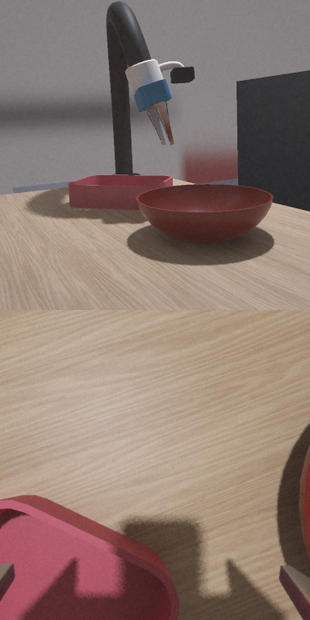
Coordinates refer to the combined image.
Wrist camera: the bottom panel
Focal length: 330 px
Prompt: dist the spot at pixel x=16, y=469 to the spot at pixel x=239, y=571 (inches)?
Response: 6.8 inches

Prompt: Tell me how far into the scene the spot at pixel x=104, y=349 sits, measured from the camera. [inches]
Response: 9.2 inches

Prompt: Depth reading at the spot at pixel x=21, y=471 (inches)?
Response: 9.0 inches

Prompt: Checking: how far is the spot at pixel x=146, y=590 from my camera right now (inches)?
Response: 9.0 inches

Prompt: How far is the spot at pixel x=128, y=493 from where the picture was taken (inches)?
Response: 9.2 inches

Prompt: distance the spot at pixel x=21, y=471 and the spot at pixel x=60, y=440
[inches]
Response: 1.3 inches

